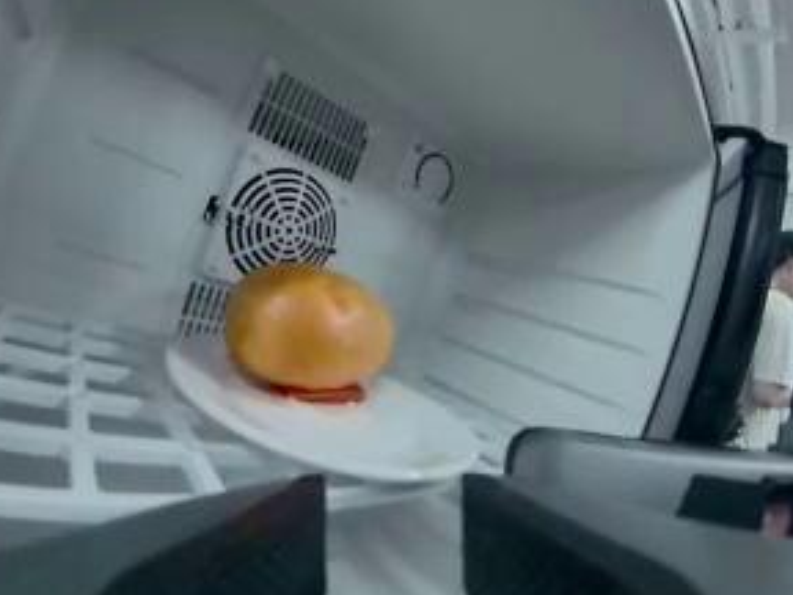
The food @ (301,326) and the round fan grille: which is further from the camera?
the round fan grille

What's the minimum gripper opening that fits around the food @ (301,326)?
7.6 centimeters

